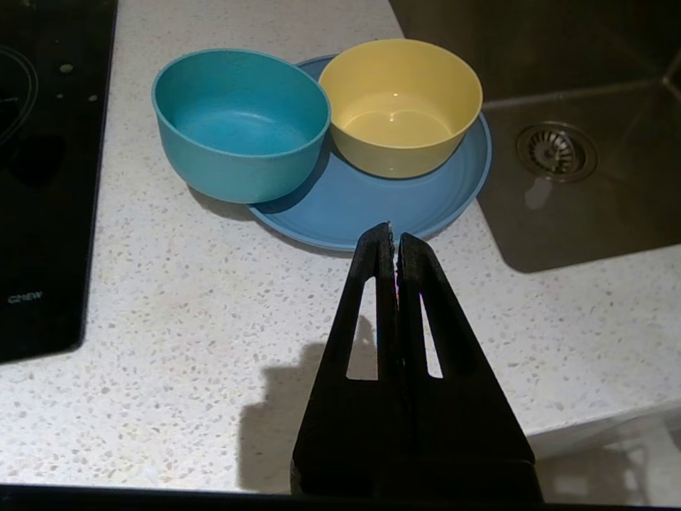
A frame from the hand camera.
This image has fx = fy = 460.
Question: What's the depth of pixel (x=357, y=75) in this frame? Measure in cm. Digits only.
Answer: 38.7

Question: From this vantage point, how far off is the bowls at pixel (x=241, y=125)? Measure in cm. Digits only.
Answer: 36.1

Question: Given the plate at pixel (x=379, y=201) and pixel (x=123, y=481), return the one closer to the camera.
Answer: pixel (x=123, y=481)

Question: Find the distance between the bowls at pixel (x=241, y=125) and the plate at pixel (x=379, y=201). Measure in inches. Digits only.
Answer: 4.8

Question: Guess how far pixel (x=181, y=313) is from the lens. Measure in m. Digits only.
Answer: 0.315

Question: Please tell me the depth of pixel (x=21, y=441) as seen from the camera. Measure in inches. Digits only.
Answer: 10.5

